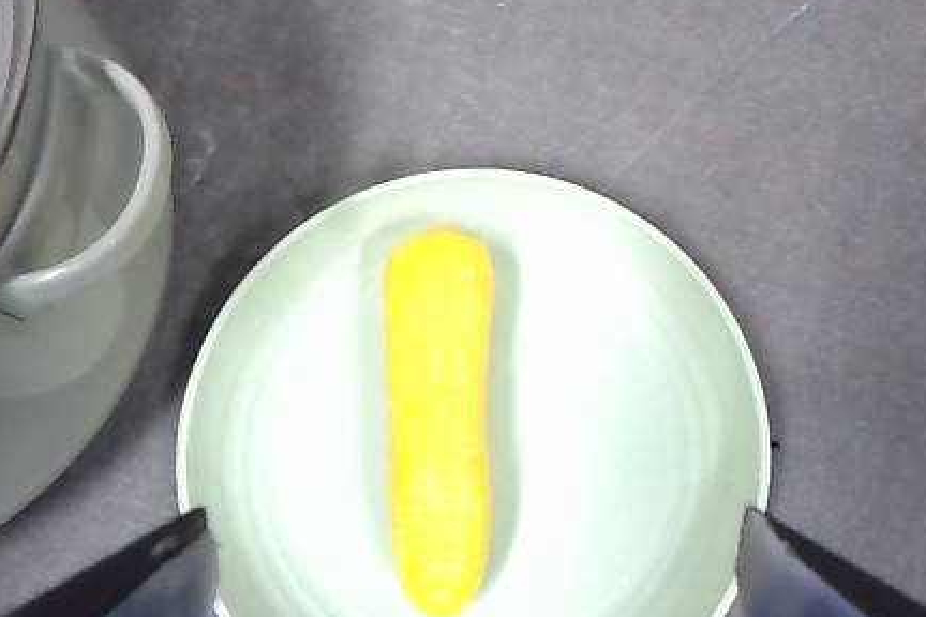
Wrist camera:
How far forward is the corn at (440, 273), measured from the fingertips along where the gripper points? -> Estimated 20.1 cm.
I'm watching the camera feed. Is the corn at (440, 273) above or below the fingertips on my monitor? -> The corn at (440, 273) appears above the fingertips in the picture.
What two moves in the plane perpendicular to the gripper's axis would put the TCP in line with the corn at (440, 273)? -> The gripper should go 1.2 cm left and 2.4 cm down.
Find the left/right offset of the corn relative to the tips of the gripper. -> My estimate is 1.2 cm left.
